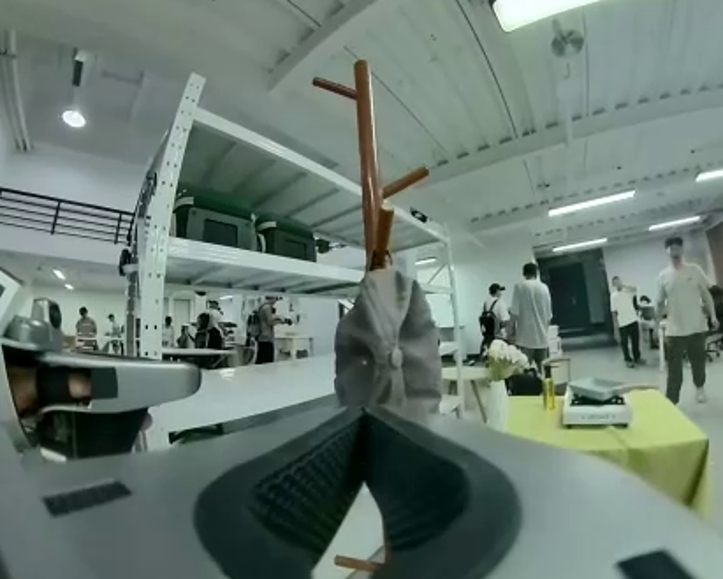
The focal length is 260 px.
How big is the depth gap between the surface at (x=400, y=157) and the surface at (x=203, y=256)?
A) 2.8 ft B) 6.2 ft

B

Where along the depth axis is the surface at (x=502, y=81), counting from the camera?
A) 4.9 ft B) 8.6 ft C) 2.8 ft D) 1.6 ft

A

How far is the surface at (x=241, y=240) from where the picture was taken?
A) 0.6 ft B) 2.8 ft C) 1.3 ft D) 0.3 ft

B

What's the depth of the surface at (x=345, y=192) in this frame?
A) 5.6 ft B) 7.9 ft C) 2.8 ft D) 4.0 ft

D

